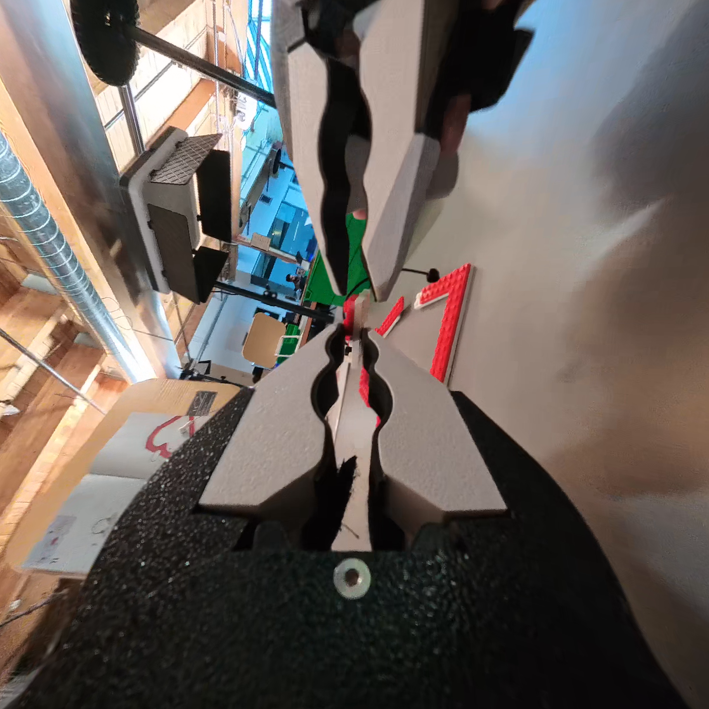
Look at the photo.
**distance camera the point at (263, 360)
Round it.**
Looks like 205 cm.

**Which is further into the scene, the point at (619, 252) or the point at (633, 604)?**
The point at (619, 252) is further away.

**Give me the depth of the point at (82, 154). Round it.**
218 cm or so.

